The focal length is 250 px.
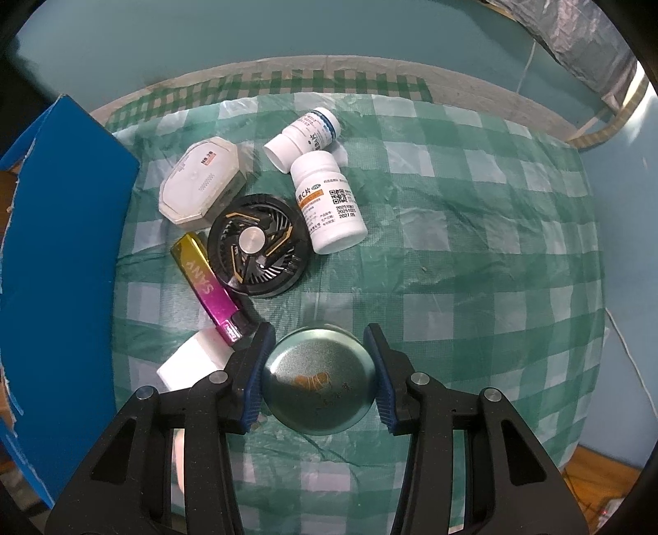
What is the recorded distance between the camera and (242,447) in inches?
5.44

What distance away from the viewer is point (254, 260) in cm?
13.3

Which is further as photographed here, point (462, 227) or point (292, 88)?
point (292, 88)

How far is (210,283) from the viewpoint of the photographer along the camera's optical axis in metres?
0.148

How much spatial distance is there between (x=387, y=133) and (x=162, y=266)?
0.649 ft

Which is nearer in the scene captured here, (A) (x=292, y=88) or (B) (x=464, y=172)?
(B) (x=464, y=172)

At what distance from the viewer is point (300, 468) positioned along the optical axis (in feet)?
0.440

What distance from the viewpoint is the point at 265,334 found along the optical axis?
10.1 centimetres

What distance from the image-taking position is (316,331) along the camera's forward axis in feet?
0.283

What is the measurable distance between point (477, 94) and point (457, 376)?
0.877 m

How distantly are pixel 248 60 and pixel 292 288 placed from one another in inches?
30.16

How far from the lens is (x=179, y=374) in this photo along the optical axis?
0.404 feet

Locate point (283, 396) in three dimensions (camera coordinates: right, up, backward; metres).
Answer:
(-0.013, -0.047, -0.082)

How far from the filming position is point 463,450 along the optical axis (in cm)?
12.8

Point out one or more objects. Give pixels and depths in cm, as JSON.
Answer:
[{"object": "checked counter", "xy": [473, 231], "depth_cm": 15.6}, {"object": "round metal tin", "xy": [319, 387], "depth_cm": 8.2}]

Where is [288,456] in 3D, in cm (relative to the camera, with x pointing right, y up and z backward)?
(-2.0, -12.9, -13.6)

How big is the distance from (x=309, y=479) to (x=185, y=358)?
12.0 cm

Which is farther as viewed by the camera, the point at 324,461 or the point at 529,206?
the point at 529,206
